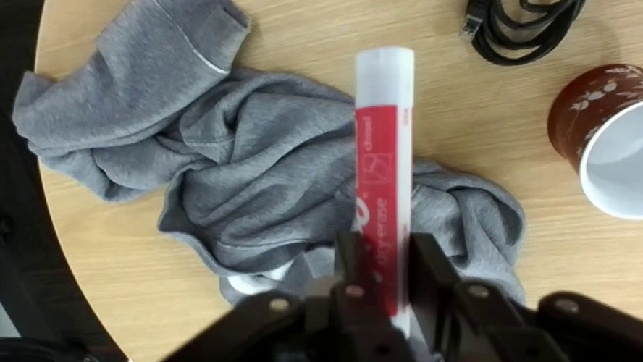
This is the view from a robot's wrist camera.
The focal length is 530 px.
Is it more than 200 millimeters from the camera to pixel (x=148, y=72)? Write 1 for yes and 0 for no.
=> 1
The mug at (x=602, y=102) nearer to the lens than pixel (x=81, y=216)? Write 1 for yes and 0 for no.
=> 1
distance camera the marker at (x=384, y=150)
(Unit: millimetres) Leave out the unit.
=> 159
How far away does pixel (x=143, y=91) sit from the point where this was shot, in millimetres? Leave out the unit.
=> 452
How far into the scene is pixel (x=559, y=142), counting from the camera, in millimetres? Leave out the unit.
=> 455
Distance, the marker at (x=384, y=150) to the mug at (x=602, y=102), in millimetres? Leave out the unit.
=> 308
